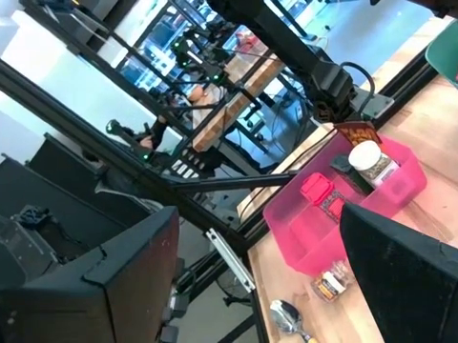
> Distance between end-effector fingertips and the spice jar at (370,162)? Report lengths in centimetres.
37 cm
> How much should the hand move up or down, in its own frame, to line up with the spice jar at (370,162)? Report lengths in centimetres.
9 cm down
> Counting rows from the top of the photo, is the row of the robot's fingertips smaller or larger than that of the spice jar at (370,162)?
larger
